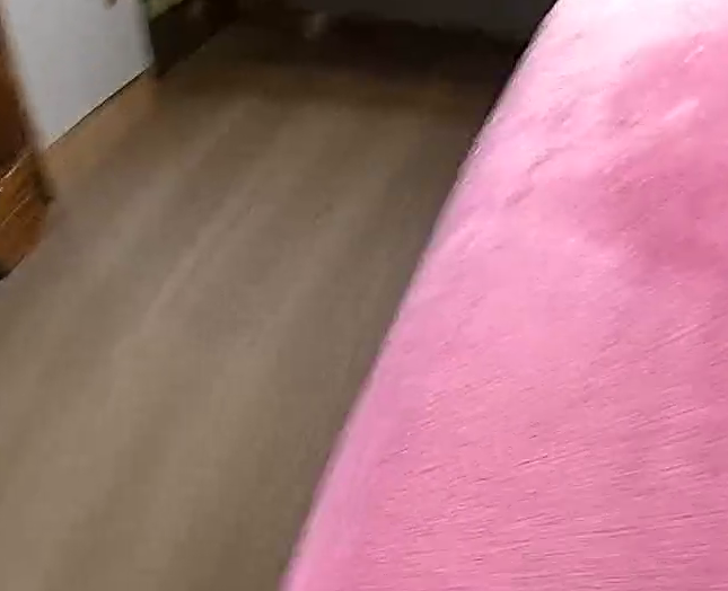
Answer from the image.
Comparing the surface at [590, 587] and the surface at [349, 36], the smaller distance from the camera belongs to the surface at [590, 587].
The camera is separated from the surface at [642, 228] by 21 cm.
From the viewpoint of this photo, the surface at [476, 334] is 18 cm away.
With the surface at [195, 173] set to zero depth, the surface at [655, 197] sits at -86 cm.
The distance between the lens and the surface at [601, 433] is 15 cm.
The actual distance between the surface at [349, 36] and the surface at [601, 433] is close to 136 cm.
